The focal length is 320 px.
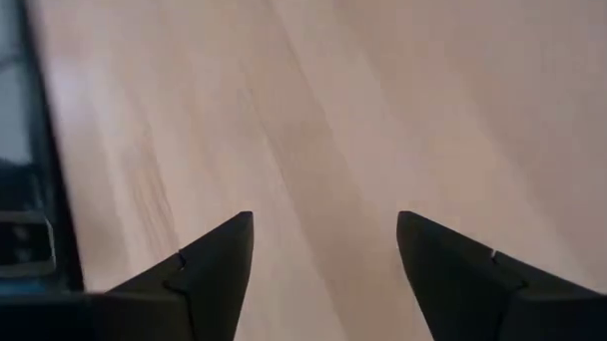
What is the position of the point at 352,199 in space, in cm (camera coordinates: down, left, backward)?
(2.1, -3.5, -22.8)

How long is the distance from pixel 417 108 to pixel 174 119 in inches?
7.84

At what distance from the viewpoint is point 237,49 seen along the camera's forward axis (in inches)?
11.03

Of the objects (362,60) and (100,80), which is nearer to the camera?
(362,60)

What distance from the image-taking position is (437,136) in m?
0.225

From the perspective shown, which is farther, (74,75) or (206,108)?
(74,75)

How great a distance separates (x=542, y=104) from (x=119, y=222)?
0.328 meters

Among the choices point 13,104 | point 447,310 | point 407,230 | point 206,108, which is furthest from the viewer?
point 13,104

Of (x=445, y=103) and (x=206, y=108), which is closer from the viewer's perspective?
(x=445, y=103)

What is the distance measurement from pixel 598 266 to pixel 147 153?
32.6 cm

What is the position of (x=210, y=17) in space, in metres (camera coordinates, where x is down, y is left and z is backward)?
(-0.141, 0.086, -0.295)

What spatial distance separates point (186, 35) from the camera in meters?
0.297

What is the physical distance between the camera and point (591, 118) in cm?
20.6

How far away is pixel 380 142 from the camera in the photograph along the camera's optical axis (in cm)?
23.3

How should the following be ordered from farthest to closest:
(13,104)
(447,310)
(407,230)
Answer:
(13,104) > (407,230) > (447,310)

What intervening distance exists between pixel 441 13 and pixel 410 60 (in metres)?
0.045

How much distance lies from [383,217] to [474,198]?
0.194ft

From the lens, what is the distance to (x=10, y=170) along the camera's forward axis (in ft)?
0.967

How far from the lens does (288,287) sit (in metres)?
0.223

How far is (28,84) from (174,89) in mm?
170

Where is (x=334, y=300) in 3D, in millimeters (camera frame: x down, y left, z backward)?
(87, -21, -215)

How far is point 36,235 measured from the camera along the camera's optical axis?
0.250m

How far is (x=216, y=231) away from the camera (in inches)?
3.40
